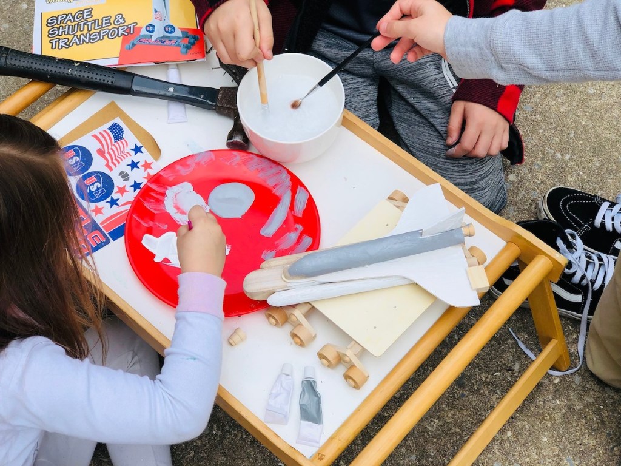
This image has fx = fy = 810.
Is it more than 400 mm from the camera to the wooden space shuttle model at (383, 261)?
yep
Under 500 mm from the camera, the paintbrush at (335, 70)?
nope
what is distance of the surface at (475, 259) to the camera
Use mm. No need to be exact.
~907 mm
